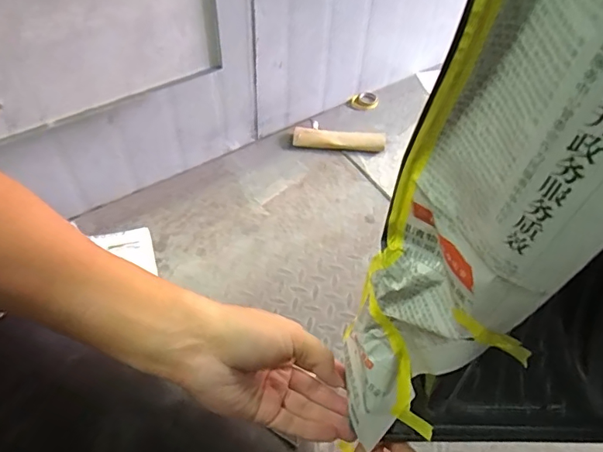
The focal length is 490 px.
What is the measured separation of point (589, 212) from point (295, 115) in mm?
904

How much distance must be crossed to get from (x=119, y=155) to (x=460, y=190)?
765 millimetres

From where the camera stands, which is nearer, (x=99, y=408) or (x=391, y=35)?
(x=99, y=408)

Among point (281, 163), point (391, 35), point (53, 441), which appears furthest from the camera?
point (391, 35)

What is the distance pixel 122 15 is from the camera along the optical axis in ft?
2.055

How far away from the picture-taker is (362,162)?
3.291ft

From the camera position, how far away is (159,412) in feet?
1.383

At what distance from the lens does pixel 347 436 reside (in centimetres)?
38.5

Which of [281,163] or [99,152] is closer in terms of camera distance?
[99,152]

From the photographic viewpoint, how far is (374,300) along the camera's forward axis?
1.081 feet

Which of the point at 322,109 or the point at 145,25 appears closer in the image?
the point at 145,25

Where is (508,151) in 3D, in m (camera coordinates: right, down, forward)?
(0.082, -0.030, 0.192)

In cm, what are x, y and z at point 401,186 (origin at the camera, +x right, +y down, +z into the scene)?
(5.5, -2.2, 27.0)

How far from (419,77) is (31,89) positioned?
88.0 centimetres

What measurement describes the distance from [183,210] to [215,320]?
0.615 m

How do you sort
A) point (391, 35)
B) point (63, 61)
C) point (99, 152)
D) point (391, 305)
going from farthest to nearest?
point (391, 35), point (99, 152), point (63, 61), point (391, 305)

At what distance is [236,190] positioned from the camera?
954mm

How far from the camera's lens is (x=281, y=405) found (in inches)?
14.86

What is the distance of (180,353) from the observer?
1.074 feet

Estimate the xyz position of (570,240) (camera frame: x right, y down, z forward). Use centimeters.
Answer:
(10.4, 0.6, 18.9)

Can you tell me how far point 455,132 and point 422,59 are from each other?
1.061 metres

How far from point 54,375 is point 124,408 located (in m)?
0.063

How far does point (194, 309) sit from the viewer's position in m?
0.336
